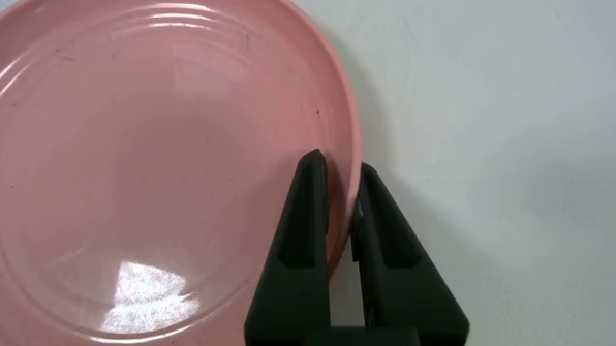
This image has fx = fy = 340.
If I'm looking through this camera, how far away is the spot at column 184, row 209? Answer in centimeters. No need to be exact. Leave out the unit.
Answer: 14
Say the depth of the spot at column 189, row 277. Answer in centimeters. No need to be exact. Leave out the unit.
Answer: 13
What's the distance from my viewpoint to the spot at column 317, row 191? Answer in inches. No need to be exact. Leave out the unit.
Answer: 4
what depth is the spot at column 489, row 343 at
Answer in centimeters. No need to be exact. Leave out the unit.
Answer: 11
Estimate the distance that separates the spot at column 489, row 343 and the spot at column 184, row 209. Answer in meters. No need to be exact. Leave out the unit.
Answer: 0.12
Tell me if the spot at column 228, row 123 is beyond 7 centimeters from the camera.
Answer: Yes
